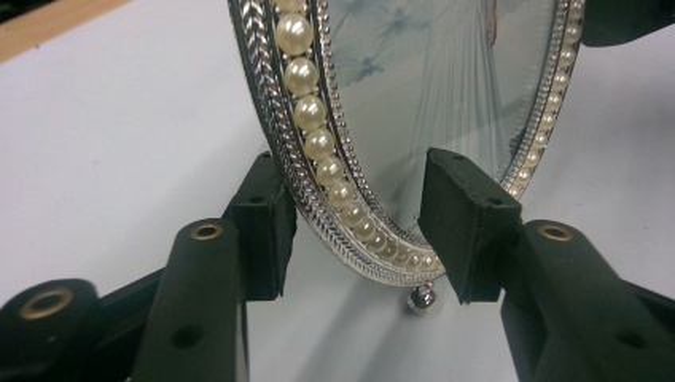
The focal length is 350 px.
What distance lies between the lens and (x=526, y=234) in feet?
0.24

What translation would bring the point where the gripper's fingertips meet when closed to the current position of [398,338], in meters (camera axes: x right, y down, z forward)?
(0.013, 0.050, 0.019)

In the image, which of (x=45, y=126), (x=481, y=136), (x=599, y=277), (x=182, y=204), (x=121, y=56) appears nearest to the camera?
(x=599, y=277)

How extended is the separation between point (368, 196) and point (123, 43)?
0.25 metres

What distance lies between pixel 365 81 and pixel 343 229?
38mm

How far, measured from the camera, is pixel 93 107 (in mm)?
206

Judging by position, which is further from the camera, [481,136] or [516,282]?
[481,136]

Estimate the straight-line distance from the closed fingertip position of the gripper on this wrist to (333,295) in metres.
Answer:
0.05

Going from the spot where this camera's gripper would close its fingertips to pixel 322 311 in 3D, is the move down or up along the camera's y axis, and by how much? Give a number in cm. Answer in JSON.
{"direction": "down", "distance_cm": 4.1}

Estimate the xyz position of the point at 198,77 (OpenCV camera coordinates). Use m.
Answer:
(-0.090, -0.074, 0.225)

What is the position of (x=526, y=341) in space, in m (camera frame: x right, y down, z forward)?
(0.037, 0.030, 0.067)

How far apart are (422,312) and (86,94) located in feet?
0.76

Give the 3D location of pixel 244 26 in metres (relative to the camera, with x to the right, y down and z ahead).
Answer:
(-0.018, -0.032, 0.067)

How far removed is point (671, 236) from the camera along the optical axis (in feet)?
0.52

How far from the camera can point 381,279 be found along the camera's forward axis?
10.2 centimetres

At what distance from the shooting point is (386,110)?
0.309ft

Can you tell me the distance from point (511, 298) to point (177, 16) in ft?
1.00

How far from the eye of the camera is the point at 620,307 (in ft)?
0.18

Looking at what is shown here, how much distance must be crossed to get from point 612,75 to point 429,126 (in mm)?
212

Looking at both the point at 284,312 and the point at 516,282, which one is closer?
the point at 516,282

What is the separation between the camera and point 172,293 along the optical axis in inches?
2.29

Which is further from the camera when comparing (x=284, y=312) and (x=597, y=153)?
(x=597, y=153)

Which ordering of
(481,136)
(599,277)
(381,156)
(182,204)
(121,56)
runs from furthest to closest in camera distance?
(121,56), (182,204), (481,136), (381,156), (599,277)

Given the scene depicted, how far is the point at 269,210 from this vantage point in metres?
0.08

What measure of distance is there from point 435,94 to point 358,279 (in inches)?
3.17

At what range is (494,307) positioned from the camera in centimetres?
13.8

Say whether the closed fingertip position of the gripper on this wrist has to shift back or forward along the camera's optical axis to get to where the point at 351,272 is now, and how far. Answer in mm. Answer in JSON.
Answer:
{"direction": "forward", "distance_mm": 34}
